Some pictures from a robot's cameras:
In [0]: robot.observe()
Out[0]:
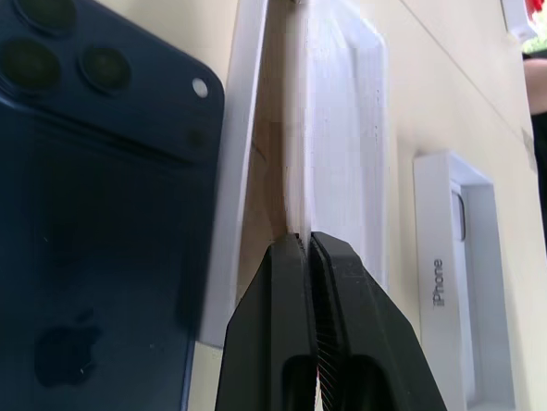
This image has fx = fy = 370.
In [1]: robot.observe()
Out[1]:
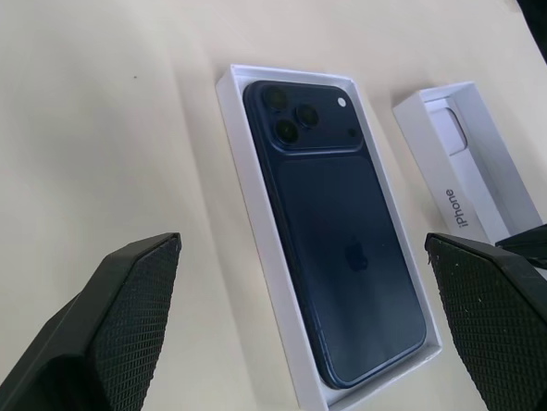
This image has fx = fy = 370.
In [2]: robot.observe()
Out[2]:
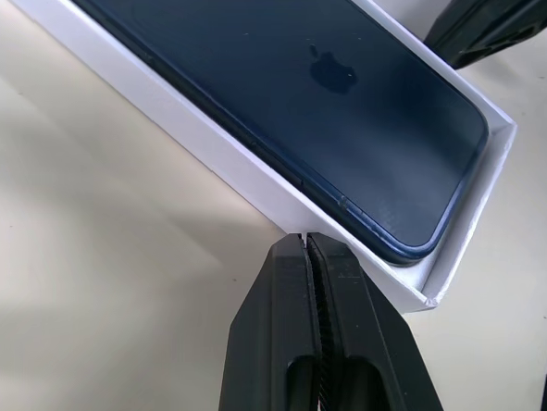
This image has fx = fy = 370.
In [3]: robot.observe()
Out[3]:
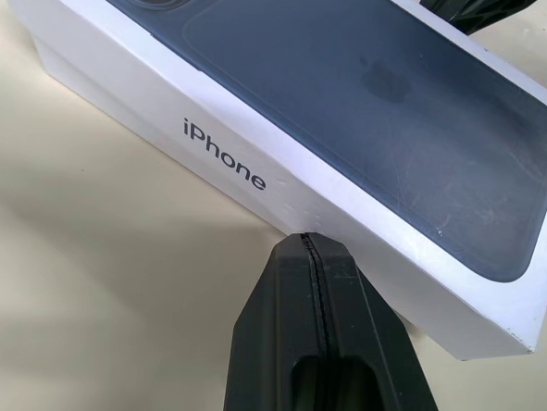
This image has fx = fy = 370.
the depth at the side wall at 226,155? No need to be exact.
Along the camera's viewing axis, the side wall at 226,155 is 9 cm out.
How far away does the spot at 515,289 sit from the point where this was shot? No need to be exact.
From the lens, the spot at 515,289 is about 8 cm away.
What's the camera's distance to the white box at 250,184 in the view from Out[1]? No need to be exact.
The white box at 250,184 in the view from Out[1] is at a depth of 18 cm.
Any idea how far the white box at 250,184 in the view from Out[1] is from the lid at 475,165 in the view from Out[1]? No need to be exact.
The estimated distance from the lid at 475,165 in the view from Out[1] to the white box at 250,184 in the view from Out[1] is 22 cm.
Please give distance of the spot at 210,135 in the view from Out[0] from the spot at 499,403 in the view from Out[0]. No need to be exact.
A string stretched from the spot at 210,135 in the view from Out[0] to the spot at 499,403 in the view from Out[0] would measure 30 cm.
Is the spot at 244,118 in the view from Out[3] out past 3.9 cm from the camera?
Yes.
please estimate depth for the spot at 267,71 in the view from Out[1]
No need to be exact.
The distance from the camera to the spot at 267,71 in the view from Out[1] is 20 cm.
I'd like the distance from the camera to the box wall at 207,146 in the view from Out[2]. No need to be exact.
The scene depth at the box wall at 207,146 in the view from Out[2] is 10 cm.
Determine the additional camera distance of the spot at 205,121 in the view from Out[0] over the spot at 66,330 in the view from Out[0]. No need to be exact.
Compared with the spot at 66,330 in the view from Out[0], the spot at 205,121 in the view from Out[0] is farther from the lens by 4 cm.
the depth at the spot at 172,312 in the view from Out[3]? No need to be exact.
The distance from the camera to the spot at 172,312 in the view from Out[3] is 10 cm.
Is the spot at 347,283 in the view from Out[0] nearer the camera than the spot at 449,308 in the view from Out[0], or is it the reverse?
The spot at 347,283 in the view from Out[0] and the spot at 449,308 in the view from Out[0] differ in depth, and the closer of them is the spot at 347,283 in the view from Out[0].
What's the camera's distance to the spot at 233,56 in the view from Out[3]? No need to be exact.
The spot at 233,56 in the view from Out[3] is at a depth of 9 cm.
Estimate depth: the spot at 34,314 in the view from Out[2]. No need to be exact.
From the lens, the spot at 34,314 in the view from Out[2] is about 9 cm away.
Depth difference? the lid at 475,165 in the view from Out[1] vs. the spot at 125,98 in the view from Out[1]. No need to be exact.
Taking the spot at 125,98 in the view from Out[1] as the reference, the lid at 475,165 in the view from Out[1] is farther away by 14 cm.
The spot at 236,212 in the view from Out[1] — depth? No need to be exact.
The spot at 236,212 in the view from Out[1] appears at a camera distance of 18 cm.
